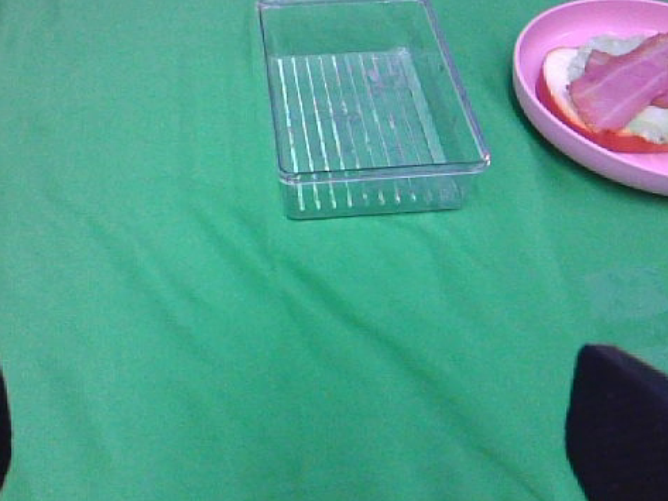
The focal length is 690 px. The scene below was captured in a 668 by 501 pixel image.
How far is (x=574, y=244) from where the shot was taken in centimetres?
46.5

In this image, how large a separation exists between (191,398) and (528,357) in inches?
7.56

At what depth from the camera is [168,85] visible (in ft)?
1.737

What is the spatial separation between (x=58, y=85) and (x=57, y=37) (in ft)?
0.198

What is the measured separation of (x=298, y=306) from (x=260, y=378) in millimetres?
52

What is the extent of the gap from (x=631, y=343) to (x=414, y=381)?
0.132m

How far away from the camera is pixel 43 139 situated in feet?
1.592

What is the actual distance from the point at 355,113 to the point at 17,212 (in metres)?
0.250

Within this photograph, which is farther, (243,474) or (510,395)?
(510,395)

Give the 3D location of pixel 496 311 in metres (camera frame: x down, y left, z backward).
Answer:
(0.036, -0.097, -0.429)

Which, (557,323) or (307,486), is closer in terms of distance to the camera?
(307,486)

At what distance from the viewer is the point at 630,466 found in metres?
0.108

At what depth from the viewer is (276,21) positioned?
0.539 m

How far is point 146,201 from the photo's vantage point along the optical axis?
459 mm

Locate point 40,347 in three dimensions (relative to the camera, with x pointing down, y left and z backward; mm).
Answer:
(55, 166, -390)

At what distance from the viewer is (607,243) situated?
0.467m

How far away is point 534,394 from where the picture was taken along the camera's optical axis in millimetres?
398

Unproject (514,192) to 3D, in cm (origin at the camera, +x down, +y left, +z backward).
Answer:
(-4.0, -12.4, -48.8)

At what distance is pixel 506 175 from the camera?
49.8cm

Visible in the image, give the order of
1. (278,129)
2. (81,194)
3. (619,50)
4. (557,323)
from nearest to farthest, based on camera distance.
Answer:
1. (557,323)
2. (81,194)
3. (278,129)
4. (619,50)

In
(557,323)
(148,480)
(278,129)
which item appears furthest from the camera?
(278,129)

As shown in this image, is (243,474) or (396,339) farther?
(396,339)

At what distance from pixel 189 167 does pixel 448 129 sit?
0.603 ft
